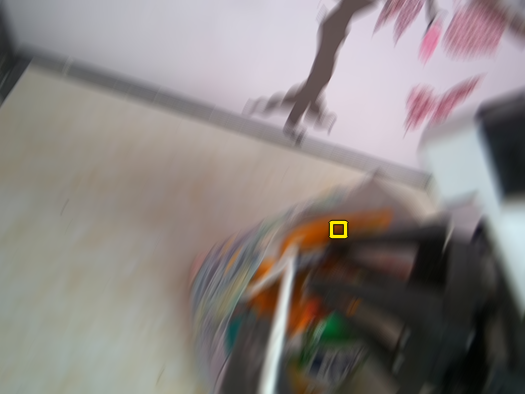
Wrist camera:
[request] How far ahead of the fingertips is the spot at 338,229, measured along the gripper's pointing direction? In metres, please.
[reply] ~0.116 metres.
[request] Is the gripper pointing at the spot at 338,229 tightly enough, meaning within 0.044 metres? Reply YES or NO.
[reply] NO.
